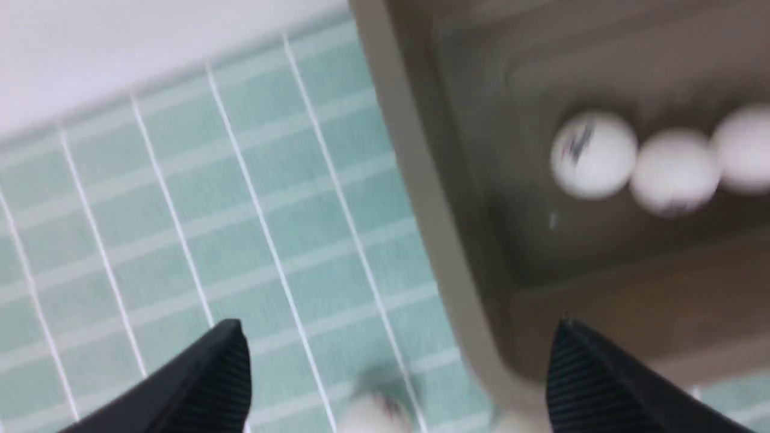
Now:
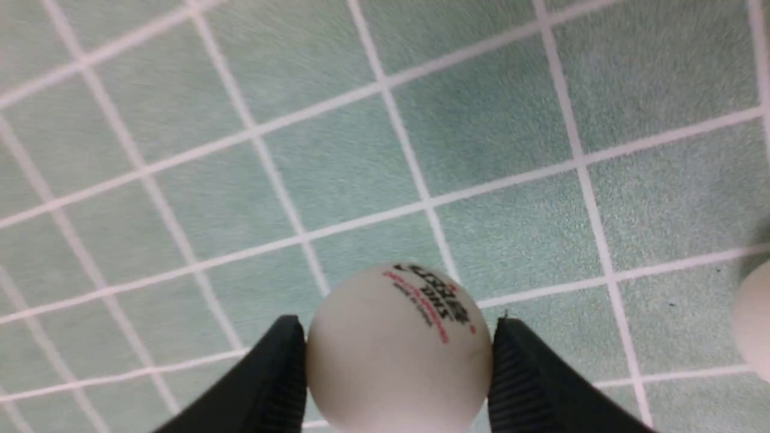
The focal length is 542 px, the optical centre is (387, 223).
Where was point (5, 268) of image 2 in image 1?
out of view
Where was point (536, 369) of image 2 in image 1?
on the gripper
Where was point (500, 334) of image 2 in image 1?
on the gripper
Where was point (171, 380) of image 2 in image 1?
out of view
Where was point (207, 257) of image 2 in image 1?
out of view
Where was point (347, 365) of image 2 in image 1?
out of view
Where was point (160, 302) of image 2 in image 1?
out of view
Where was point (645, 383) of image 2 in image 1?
out of view
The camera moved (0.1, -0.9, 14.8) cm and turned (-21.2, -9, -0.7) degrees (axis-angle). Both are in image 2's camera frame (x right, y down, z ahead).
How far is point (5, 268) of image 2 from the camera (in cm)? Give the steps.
Same point in image 1: out of view, so can't triangulate
Depth by eye ≈ 23.1 cm
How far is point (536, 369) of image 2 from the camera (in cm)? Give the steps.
Same point in image 1: it moves with the camera, so can't triangulate
Depth by eye ≈ 9.1 cm
